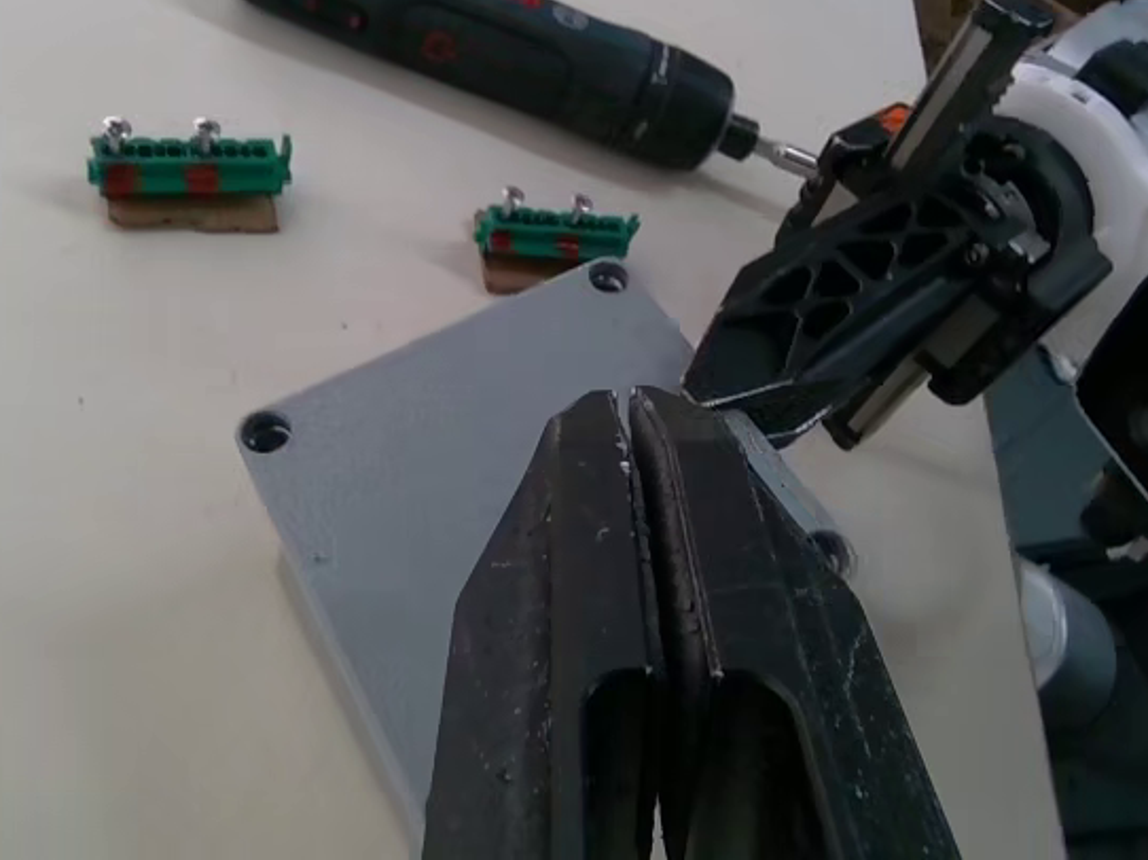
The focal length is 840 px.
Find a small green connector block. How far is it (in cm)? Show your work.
Pixel: (128, 170)
Edges: (87, 166), (289, 168)
Span in the image = sqrt((289 - 87)^2 + (168 - 166)^2) = 202 px
Actual span: about 4.8 cm
Distance = focal length * actual span / span in the image = 840 * 4.8 / 202 = 20.0 cm
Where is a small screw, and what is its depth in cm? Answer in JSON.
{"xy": [117, 130], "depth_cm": 19.8}
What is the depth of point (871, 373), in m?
0.152
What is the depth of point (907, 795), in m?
0.053
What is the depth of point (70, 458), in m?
0.174
